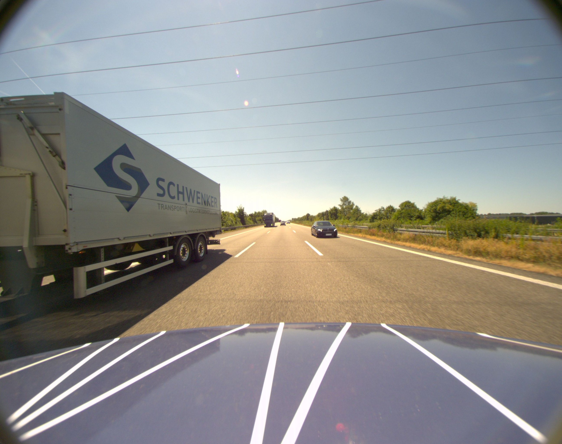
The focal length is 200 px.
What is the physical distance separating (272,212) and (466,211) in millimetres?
40631

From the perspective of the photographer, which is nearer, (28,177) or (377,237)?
(28,177)

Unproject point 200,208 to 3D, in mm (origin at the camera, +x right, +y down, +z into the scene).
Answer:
(-3247, -634, 7885)

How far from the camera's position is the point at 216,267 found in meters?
7.40

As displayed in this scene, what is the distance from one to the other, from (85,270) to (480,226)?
41.3ft

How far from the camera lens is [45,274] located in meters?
3.49

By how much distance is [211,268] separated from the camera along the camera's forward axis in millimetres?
7284

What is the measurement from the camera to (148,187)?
4.82 meters

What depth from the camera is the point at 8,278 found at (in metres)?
2.31

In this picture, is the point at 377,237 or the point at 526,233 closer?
the point at 526,233

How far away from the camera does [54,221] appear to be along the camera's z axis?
3.26m

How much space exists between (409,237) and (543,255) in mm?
6020

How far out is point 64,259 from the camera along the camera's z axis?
3480 millimetres

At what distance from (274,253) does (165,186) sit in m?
6.00

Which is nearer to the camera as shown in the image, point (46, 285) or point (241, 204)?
point (46, 285)

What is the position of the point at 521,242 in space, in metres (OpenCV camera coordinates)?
(7.71, 0.59, 6.36)

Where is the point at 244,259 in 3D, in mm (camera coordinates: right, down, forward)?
(-1688, 1576, 8828)

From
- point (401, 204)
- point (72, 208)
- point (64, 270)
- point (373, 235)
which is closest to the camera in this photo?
point (72, 208)

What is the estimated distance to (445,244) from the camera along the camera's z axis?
8.88 metres

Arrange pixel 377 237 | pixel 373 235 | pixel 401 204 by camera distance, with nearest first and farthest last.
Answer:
pixel 377 237 → pixel 373 235 → pixel 401 204

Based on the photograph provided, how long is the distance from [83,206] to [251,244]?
11.2 metres

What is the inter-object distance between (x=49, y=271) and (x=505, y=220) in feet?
43.5

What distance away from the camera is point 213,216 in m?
9.25
